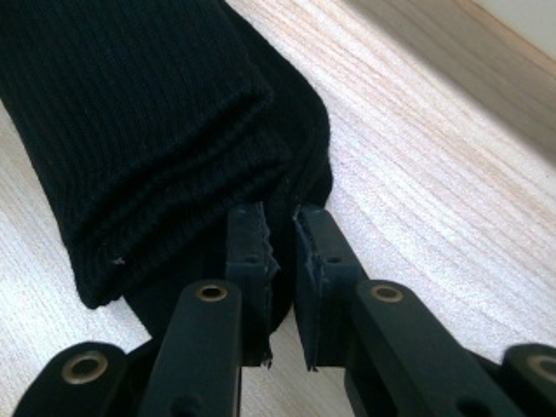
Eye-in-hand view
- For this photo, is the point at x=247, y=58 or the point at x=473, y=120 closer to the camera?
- The point at x=247, y=58
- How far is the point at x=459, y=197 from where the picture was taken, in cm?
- 11.8 cm
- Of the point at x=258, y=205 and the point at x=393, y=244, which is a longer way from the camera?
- The point at x=393, y=244
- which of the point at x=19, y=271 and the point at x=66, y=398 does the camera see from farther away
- The point at x=19, y=271
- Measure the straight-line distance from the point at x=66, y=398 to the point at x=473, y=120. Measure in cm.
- 12.5 cm
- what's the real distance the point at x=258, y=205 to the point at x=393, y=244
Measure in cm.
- 4.9 cm
